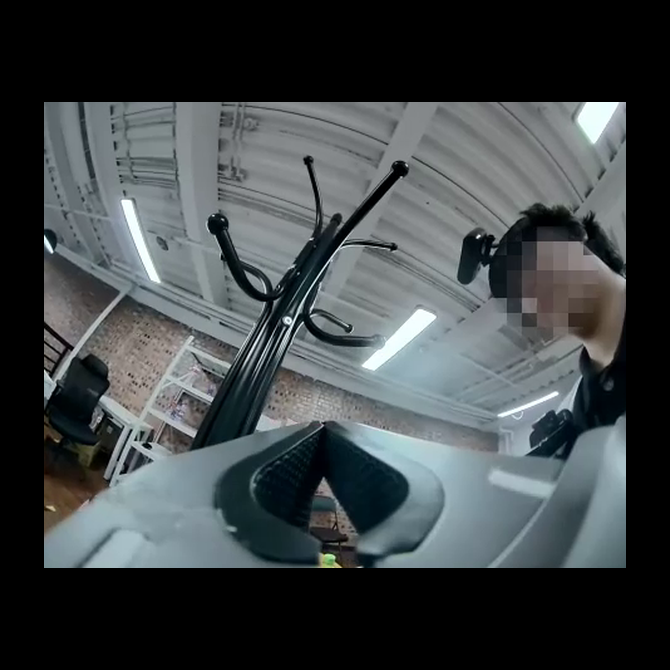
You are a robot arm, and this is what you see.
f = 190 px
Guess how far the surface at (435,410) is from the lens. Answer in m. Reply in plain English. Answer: The distance from the camera to the surface at (435,410) is 3.48 m.
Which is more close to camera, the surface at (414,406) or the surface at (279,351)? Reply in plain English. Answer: Comparing the surface at (414,406) with the surface at (279,351), the nearer to the camera is the surface at (279,351).
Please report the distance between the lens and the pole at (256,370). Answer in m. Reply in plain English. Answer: Looking through the camera, the pole at (256,370) is about 0.17 m away.
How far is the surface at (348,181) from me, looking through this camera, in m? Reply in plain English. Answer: The z-distance from the camera to the surface at (348,181) is 1.30 m.
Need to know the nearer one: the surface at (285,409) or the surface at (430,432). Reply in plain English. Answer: Out of the surface at (285,409) and the surface at (430,432), closest to the camera is the surface at (285,409).
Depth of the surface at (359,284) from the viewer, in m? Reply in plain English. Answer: Looking through the camera, the surface at (359,284) is about 2.11 m away.
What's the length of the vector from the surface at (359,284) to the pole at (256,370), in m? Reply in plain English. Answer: In the real scene, the surface at (359,284) and the pole at (256,370) are separated by 2.06 m, point to point.
